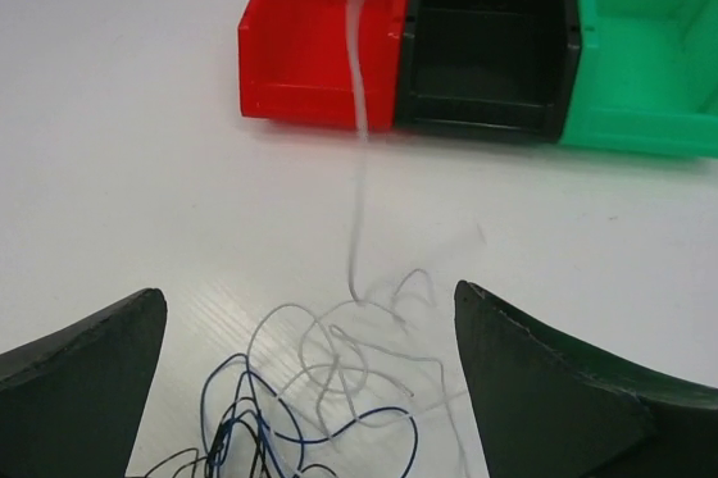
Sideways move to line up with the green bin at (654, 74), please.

right by 278 mm

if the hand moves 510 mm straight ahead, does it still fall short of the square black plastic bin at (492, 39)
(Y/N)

N

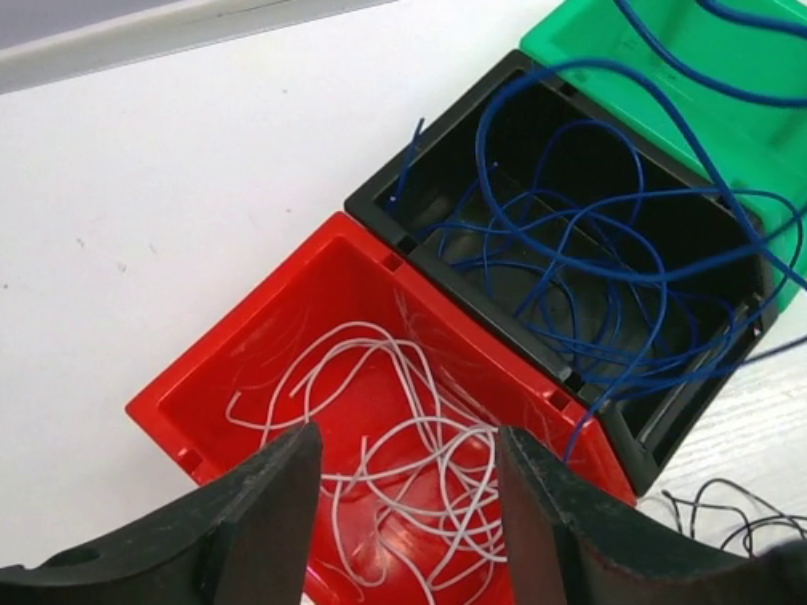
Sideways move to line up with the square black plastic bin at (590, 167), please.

right by 85 mm

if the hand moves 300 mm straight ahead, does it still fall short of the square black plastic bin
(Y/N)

N

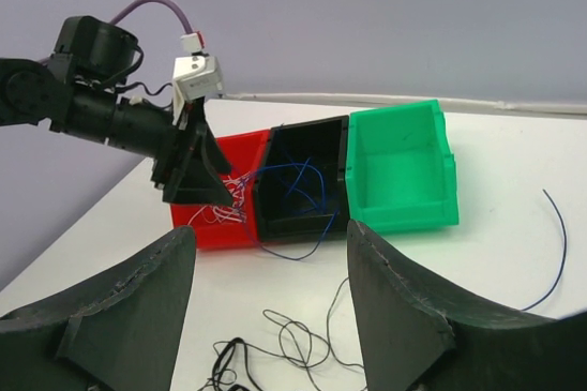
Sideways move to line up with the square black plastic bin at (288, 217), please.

right by 11 mm

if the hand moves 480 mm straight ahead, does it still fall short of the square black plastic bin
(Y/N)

N

